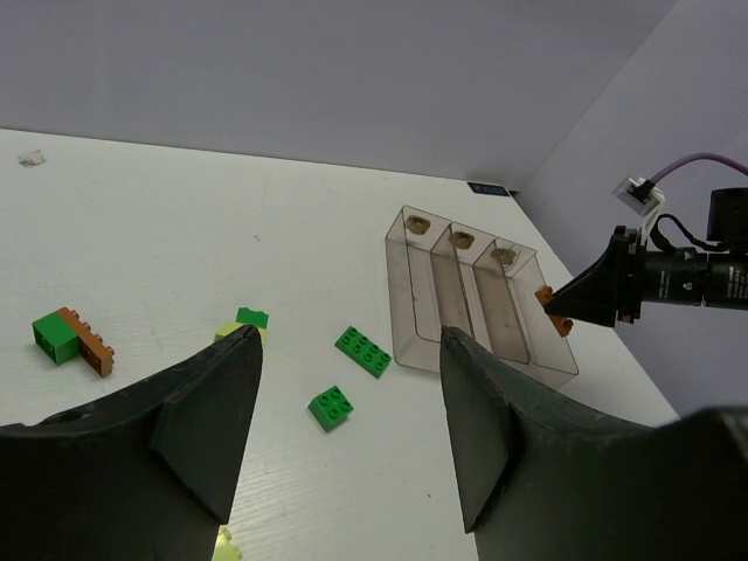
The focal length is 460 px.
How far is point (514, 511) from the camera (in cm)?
7.5
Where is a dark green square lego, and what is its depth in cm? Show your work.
Location: (55, 336)
Endpoints: (38, 321), (74, 356)
Apparent size = √((74 − 38)² + (356 − 321)²) = 50 px
Physical size ≈ 4.1 cm
Distance = focal length × physical size ÷ apparent size = 460 × 4.1 ÷ 50 = 37.7 cm
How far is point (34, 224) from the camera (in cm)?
47.0
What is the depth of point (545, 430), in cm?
6.4
